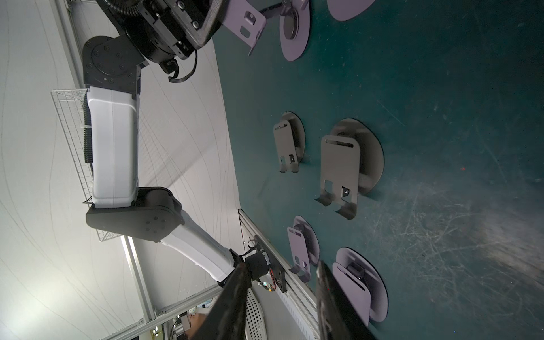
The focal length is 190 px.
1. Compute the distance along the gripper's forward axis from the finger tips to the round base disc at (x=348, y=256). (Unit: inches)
4.9
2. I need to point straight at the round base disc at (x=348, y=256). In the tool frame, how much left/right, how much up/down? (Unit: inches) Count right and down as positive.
+3.6, +5.4
